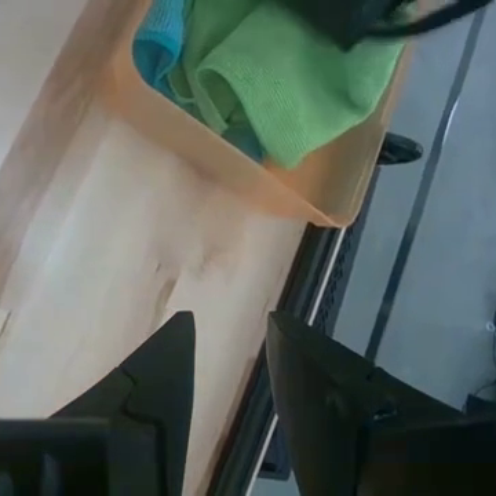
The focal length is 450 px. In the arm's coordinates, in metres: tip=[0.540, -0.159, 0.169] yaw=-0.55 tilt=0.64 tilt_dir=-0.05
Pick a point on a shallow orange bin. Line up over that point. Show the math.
Shallow orange bin: pixel (331, 183)
Going straight down, the gripper lands at: (40, 263)
Gap right in the picture ≈ 0.220 m
Gap up in the picture ≈ 0.054 m
Picture right, in the arm's axes = (cos(yaw), sin(yaw)) = (cos(-0.55), sin(-0.55)) = (0.853, -0.523)
Picture up, in the arm's axes = (-sin(yaw), cos(yaw)) = (0.523, 0.853)
Move = gap right × picture right + gap up × picture up = 0.220 × (0.853, -0.523) + 0.054 × (0.523, 0.853) = (0.216, -0.069) m
New position = tip + move = (0.540, -0.159) + (0.216, -0.069) = (0.756, -0.228) m
Length of the move = √(0.216² + (-0.069)²) = 0.227 m
Lined up before the move (within 0.02 m)? 0.227 ≥ 0.02, so no
